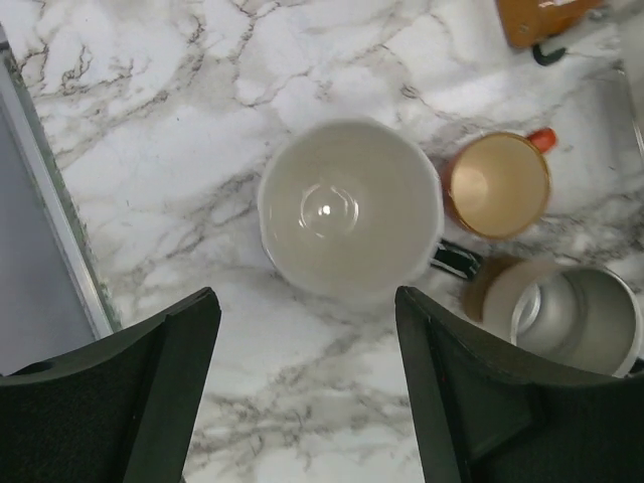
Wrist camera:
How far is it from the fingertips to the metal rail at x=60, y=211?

22.3 cm

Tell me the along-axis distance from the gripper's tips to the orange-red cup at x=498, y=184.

12.4 cm

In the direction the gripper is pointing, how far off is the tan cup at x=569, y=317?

5.4 cm

